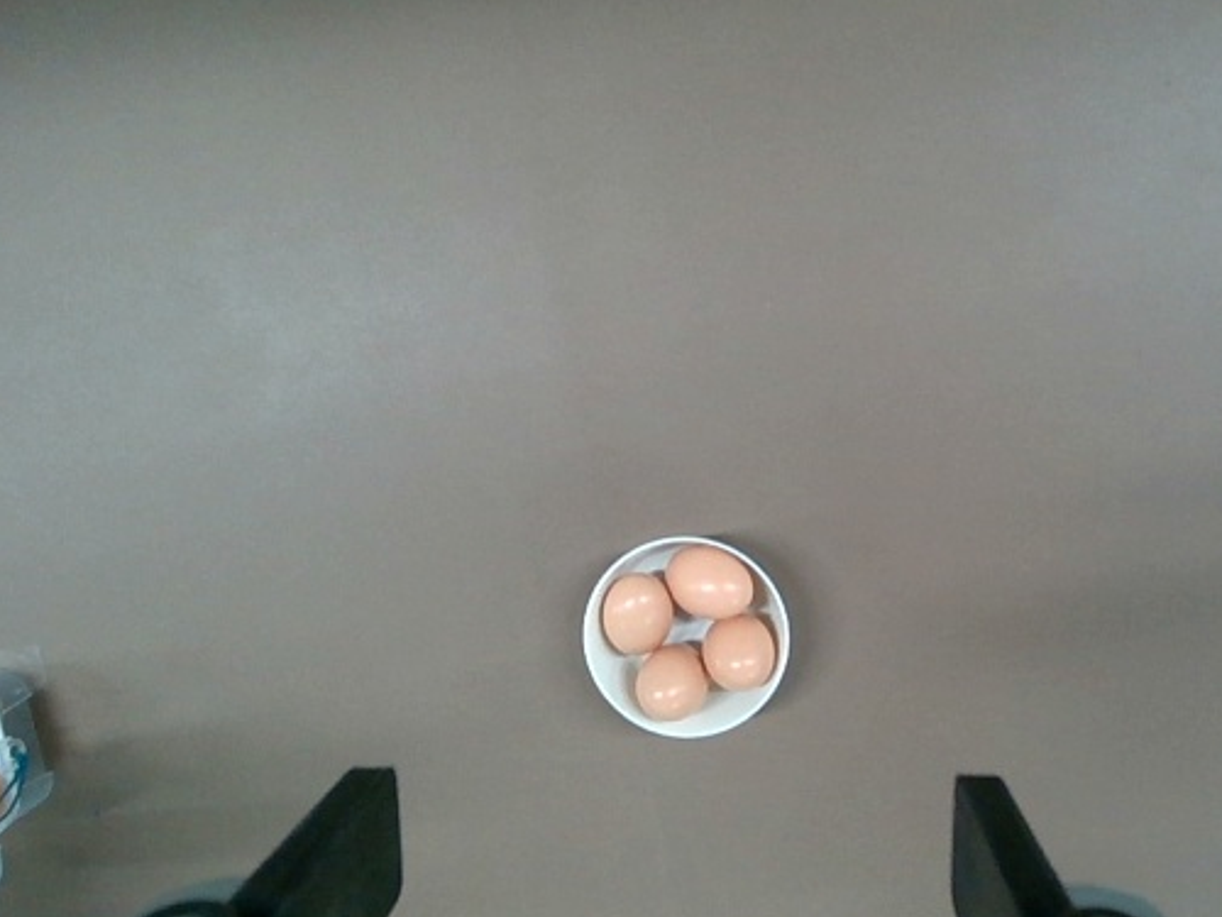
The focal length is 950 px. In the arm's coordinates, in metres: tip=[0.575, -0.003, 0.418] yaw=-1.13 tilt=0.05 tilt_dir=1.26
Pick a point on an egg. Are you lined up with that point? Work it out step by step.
Egg: at (709, 580)
Spot straight below the gripper: (749, 495)
Error right in the image ≈ -0.022 m
Error up in the image ≈ -0.044 m
Image right, in the arm's axes = (cos(yaw), sin(yaw)) = (cos(-1.13), sin(-1.13)) = (0.427, -0.904)
Image up, in the arm's axes = (-sin(yaw), cos(yaw)) = (0.904, 0.427)
Move = error right * image right + error up * image up = -0.022 * (0.427, -0.904) + (-0.044) * (0.904, 0.427) = (-0.049, 0.001) m
Goal = tip + move = (0.575, -0.003) + (-0.049, 0.001) = (0.526, -0.002) m
Distance to move = sqrt((-0.049)^2 + 0.001^2) = 0.049 m
Lined up (within 0.02 m)? 0.049 >= 0.02, so no
